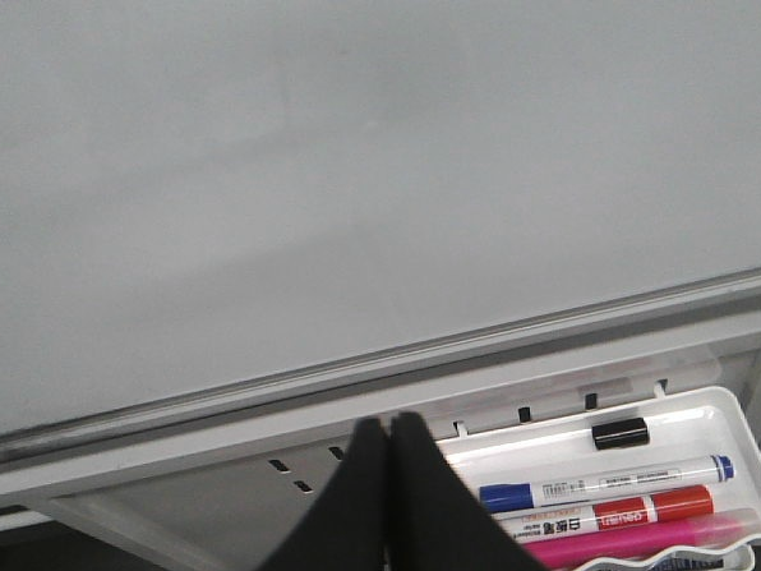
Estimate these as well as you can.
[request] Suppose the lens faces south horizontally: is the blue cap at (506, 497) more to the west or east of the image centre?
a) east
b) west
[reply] b
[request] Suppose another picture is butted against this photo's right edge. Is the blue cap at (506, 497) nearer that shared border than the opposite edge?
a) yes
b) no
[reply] a
